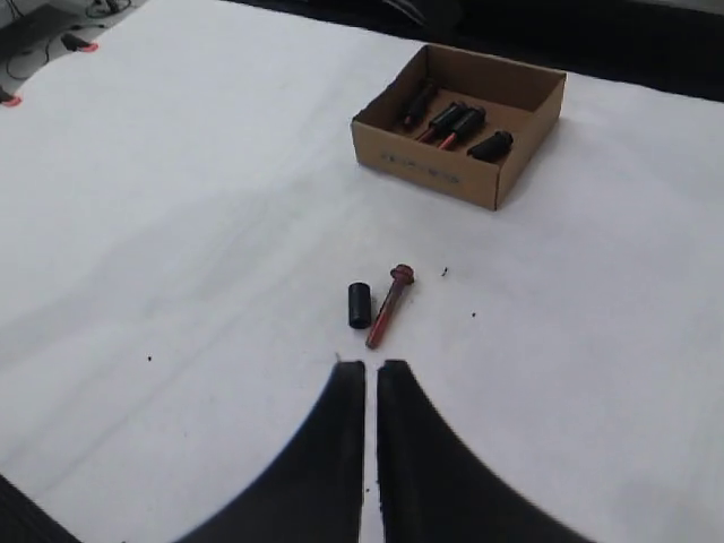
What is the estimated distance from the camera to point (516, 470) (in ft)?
1.142

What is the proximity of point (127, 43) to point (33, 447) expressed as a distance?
1.777 feet

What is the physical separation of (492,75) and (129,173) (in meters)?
0.386

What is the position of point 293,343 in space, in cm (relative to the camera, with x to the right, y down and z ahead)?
(-5.7, 7.6, 42.5)

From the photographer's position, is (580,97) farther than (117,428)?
Yes

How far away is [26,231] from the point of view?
534 millimetres

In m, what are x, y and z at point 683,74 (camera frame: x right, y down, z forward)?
(0.342, -0.185, 0.601)

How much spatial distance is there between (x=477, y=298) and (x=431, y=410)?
13.65 inches

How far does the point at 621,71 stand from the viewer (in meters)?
0.610

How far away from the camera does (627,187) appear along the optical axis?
48.7 centimetres

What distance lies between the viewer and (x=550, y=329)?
1.336 ft

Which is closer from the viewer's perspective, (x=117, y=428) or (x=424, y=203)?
(x=117, y=428)

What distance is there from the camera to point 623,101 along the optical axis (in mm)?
560

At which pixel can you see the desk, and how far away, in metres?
(171, 204), 0.536 metres

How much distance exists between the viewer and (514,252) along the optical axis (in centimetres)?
45.5

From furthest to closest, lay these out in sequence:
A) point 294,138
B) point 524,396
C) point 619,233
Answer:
point 294,138
point 619,233
point 524,396

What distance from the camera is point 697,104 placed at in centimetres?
54.6

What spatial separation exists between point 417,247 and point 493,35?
0.362m
